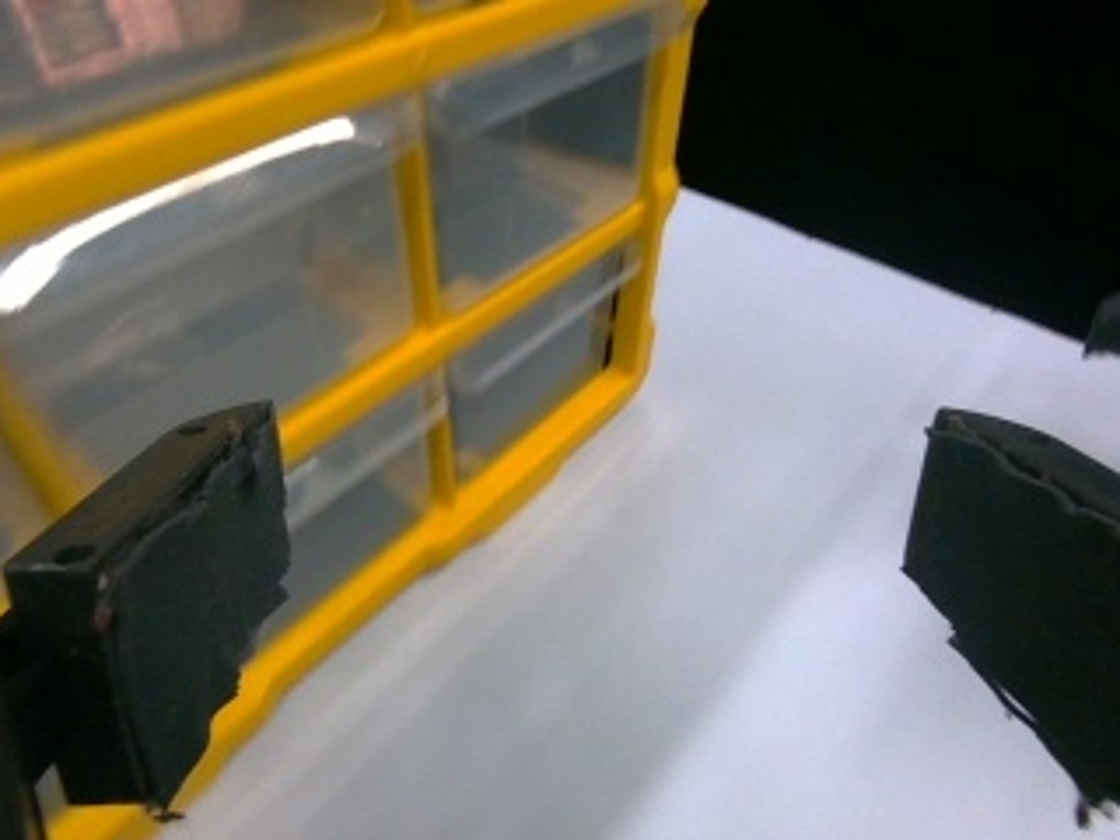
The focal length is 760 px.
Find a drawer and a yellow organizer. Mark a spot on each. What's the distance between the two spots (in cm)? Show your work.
Drawer: pixel (187, 306), depth ≈ 18.5 cm
Yellow organizer: pixel (159, 211), depth ≈ 16.1 cm
Difference in the image plane ≈ 1.7 cm
Depth difference = 18.5 − 16.1 = 2.4 cm
Distance = √(difference in the image plane² + depth difference²) = √(1.7² + 2.4²) = 2.9 cm
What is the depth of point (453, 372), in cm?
27.2
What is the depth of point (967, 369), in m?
0.437
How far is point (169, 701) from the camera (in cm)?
7.1
